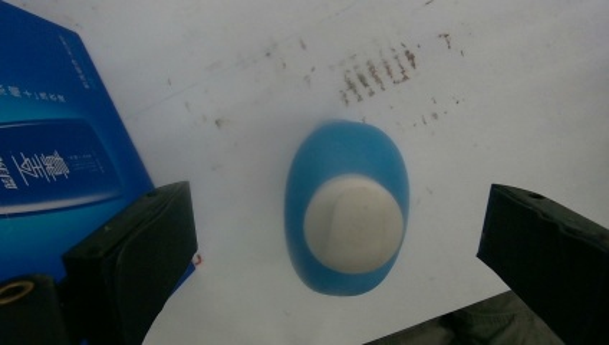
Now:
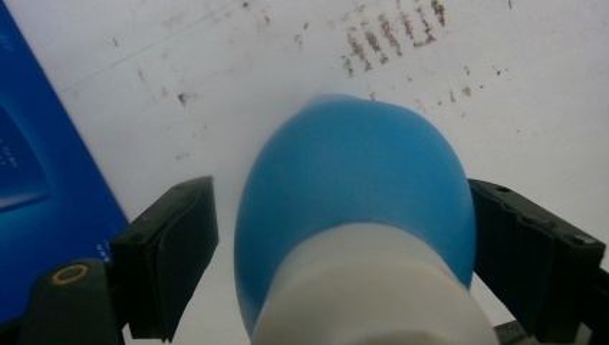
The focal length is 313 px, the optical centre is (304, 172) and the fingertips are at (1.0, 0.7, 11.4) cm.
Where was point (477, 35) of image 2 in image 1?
[440, 75]
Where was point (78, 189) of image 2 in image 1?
[137, 192]
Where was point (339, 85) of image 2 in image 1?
[339, 112]
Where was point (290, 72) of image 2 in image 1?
[301, 103]
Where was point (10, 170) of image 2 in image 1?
[98, 175]
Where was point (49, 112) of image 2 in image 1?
[118, 134]
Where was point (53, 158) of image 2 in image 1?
[122, 168]
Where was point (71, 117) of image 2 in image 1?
[131, 137]
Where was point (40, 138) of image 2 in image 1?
[114, 153]
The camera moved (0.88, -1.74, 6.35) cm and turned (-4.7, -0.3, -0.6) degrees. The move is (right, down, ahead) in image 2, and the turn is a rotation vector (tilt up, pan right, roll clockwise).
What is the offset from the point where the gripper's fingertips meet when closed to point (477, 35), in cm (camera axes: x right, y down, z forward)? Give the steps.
Match in image 1: (440, 75)
Lens distortion: small
Corrected for the turn = (440, 75) rotated by (4.7, 0.3, 0.6) degrees = (447, 47)
Parallax in x = 447 - 477 = -30 px
Pixels from centre = 447 - 304 = 143 px
Depth = (focal length · move right - pixels from centre · move ahead) / parallax = (313 · 0.88 - 143 · 6.35) / (-30) = (275.44 - 908.05) / (-30) = -632.61 / (-30) = 21.1 cm
Right of the camera ≈ 11.8 cm
Down from the camera ≈ -9.4 cm
From the fingertips = (right, down, depth) - fingertips = (11.8, -9.4, 21.1) - (1.0, 0.7, 11.4) = (10.8, -10.1, 9.7) cm
Between the fingers? no
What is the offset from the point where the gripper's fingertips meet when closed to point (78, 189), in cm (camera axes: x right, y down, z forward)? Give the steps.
Match in image 1: (137, 192)
Lens distortion: small
Corrected for the turn = (137, 192) rotated by (4.7, 0.3, 0.6) degrees = (139, 165)
Parallax in x = 139 - 78 = 61 px
Pixels from centre = 139 - 304 = -165 px
Depth = (focal length · move right - pixels from centre · move ahead) / parallax = (313 · 0.88 - (-165) · 6.35) / 61 = (275.44 - (-1047.75)) / 61 = 1323.19 / 61 = 21.7 cm
Right of the camera ≈ -15.9 cm
Down from the camera ≈ 1.1 cm
From the fingertips = (right, down, depth) - fingertips = (-15.9, 1.1, 21.7) - (1.0, 0.7, 11.4) = (-16.9, 0.4, 10.3) cm
Between the fingers? no
